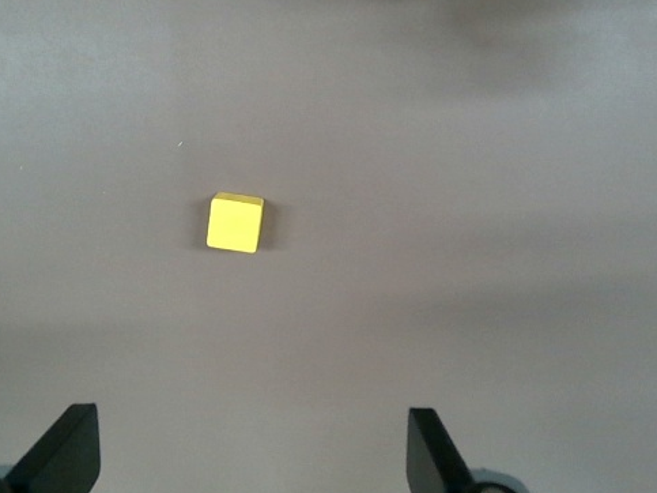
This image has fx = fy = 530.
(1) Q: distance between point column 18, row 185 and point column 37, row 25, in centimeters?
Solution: ~16.7 centimeters
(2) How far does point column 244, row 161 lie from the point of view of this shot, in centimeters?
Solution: ~55.0 centimeters
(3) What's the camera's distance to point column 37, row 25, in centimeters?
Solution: ~50.2 centimeters
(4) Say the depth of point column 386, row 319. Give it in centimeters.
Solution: ~60.3 centimeters
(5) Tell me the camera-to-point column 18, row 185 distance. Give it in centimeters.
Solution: ~53.9 centimeters
